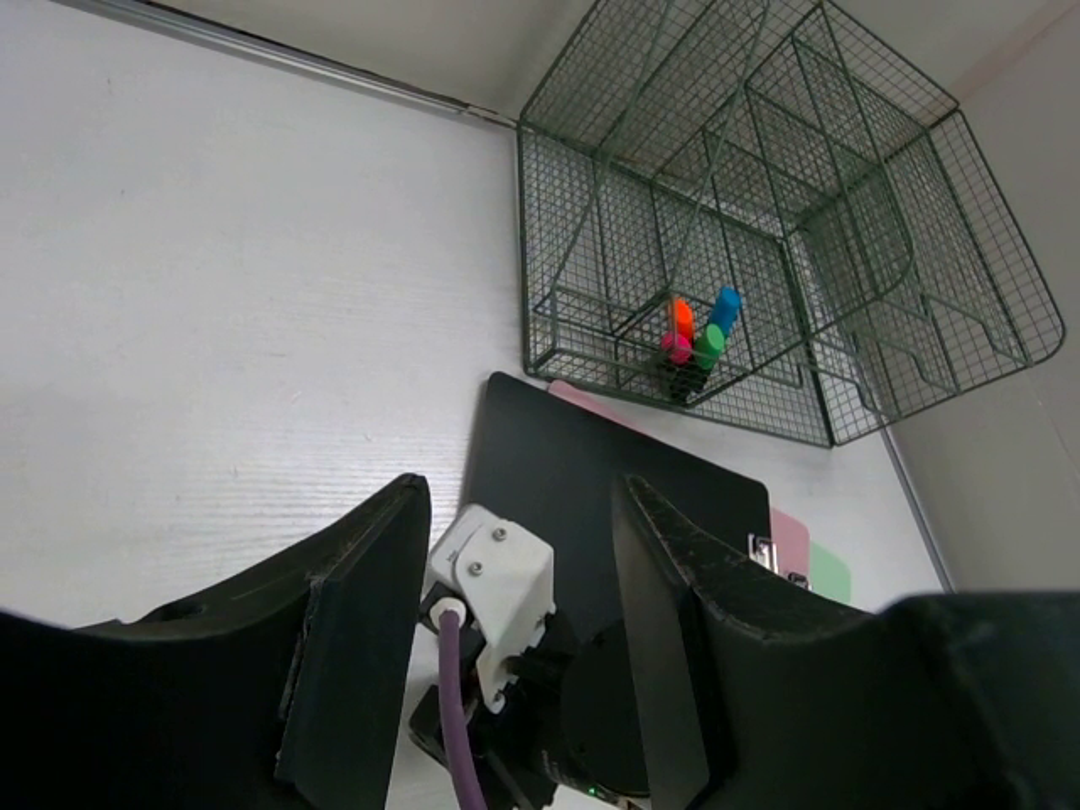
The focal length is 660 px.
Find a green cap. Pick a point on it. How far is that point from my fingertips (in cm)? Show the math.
Where the fingertips would meet: pixel (519, 486), depth ≈ 14.9 cm
Green cap: pixel (711, 345), depth ≈ 54.4 cm
Ahead = object depth - fingertip depth = 54.4 - 14.9 = 39.5 cm
Right of the fingertips ≈ 14.2 cm
Down from the fingertips ≈ -7.4 cm
Straight-line distance = √(ahead² + right² + down²) = √(39.5² + 14.2² + (-7.4)²) = 42.6 cm
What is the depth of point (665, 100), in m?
0.68
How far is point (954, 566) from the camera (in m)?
0.79
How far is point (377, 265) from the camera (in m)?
0.52
